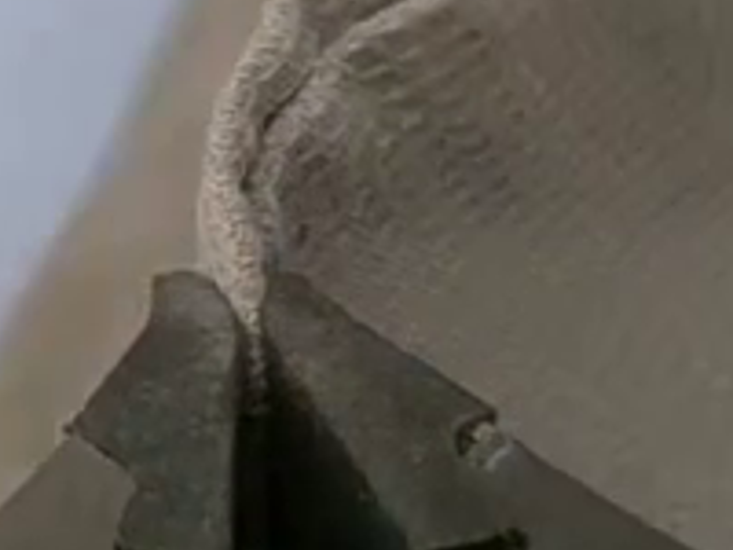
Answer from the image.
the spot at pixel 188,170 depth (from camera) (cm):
29.3
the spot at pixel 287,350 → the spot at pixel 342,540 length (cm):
1.7
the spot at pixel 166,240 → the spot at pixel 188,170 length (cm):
2.0
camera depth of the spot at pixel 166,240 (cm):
28.5
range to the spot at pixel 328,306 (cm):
10.0
